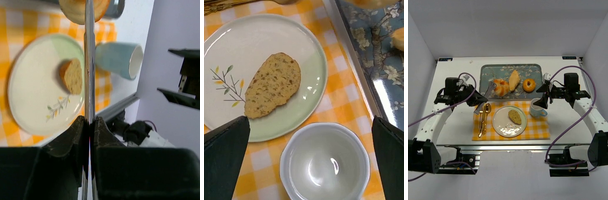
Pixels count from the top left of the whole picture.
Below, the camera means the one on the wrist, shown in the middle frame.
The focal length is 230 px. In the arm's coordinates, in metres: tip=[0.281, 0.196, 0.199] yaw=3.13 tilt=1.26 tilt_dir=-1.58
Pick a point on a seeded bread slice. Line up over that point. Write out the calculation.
Seeded bread slice: at (273, 85)
Going straight down, the gripper lands at: (313, 145)
Error right in the image ≈ -0.060 m
Error up in the image ≈ 0.091 m
Image right, in the arm's axes = (cos(yaw), sin(yaw)) = (cos(3.13), sin(3.13)) = (-1.000, 0.012)
Image up, in the arm's axes = (-sin(yaw), cos(yaw)) = (-0.012, -1.000)
Move = error right · image right + error up · image up = -0.060 · (-1.000, 0.012) + 0.091 · (-0.012, -1.000) = (0.059, -0.092) m
New position = tip + move = (0.281, 0.196) + (0.059, -0.092) = (0.340, 0.104) m
Distance to move = √(0.059² + (-0.092)²) = 0.109 m
Lined up before moving (within 0.02 m)? 0.109 ≥ 0.02, so no
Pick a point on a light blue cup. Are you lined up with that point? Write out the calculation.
Light blue cup: at (324, 167)
Going straight down, the gripper lands at: (313, 145)
Error right in the image ≈ 0.011 m
Error up in the image ≈ -0.020 m
Image right, in the arm's axes = (cos(yaw), sin(yaw)) = (cos(3.13), sin(3.13)) = (-1.000, 0.012)
Image up, in the arm's axes = (-sin(yaw), cos(yaw)) = (-0.012, -1.000)
Move = error right · image right + error up · image up = 0.011 · (-1.000, 0.012) + (-0.020) · (-0.012, -1.000) = (-0.011, 0.020) m
New position = tip + move = (0.281, 0.196) + (-0.011, 0.020) = (0.270, 0.216) m
Distance to move = √((-0.011)² + 0.020²) = 0.023 m
Lined up (within 0.02 m)? 0.023 ≥ 0.02, so no
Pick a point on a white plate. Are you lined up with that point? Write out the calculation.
White plate: at (220, 64)
Going straight down, the gripper lands at: (313, 145)
Error right in the image ≈ -0.151 m
Error up in the image ≈ 0.137 m
Image right, in the arm's axes = (cos(yaw), sin(yaw)) = (cos(3.13), sin(3.13)) = (-1.000, 0.012)
Image up, in the arm's axes = (-sin(yaw), cos(yaw)) = (-0.012, -1.000)
Move = error right · image right + error up · image up = -0.151 · (-1.000, 0.012) + 0.137 · (-0.012, -1.000) = (0.149, -0.139) m
New position = tip + move = (0.281, 0.196) + (0.149, -0.139) = (0.430, 0.057) m
Distance to move = √(0.149² + (-0.139)²) = 0.204 m
Lined up (within 0.02 m)? 0.204 ≥ 0.02, so no
